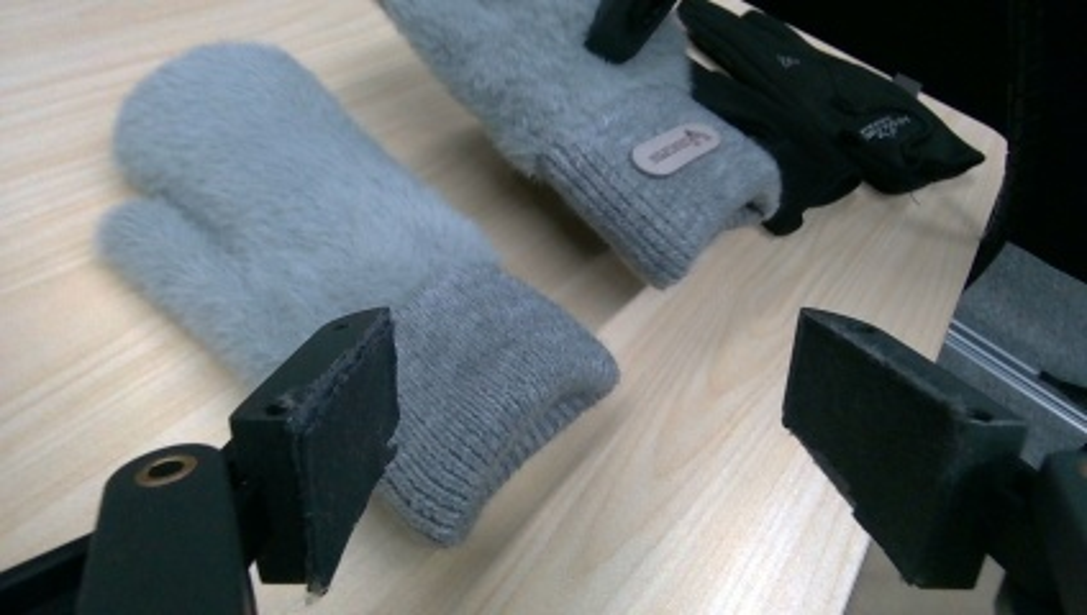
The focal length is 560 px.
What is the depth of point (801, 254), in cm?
27.0
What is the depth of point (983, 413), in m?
0.066
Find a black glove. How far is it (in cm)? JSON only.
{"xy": [908, 152], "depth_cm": 32.3}
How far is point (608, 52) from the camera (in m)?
0.200
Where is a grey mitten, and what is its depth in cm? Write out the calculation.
Pixel: (288, 234)
Opposite edges: (244, 377), (422, 186)
Apparent size = √((422 − 244)² + (377 − 186)²) = 261 px
Real size ≈ 9.1 cm
Depth = focal length × real size ÷ apparent size = 560 × 9.1 ÷ 261 = 19.5 cm
